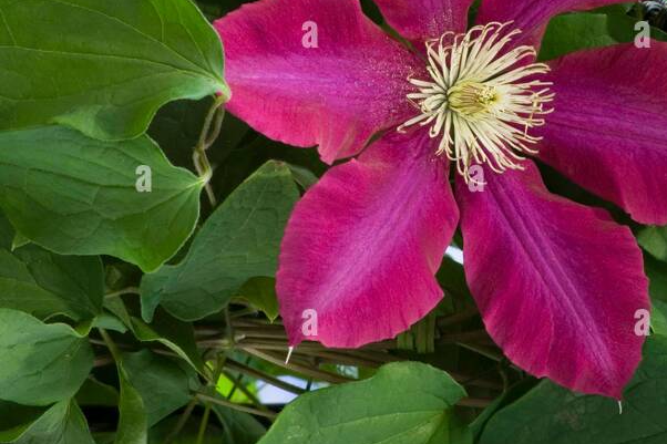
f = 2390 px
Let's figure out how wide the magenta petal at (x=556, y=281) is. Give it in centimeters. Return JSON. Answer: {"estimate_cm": 4.1}
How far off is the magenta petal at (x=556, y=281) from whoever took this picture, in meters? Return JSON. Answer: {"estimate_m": 0.572}
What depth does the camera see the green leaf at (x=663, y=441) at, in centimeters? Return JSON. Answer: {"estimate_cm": 58.9}
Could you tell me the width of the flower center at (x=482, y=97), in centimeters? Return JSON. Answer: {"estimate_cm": 3.5}
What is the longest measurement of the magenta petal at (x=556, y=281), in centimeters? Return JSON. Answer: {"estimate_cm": 6.1}
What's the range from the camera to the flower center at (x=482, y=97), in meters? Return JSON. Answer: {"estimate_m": 0.585}
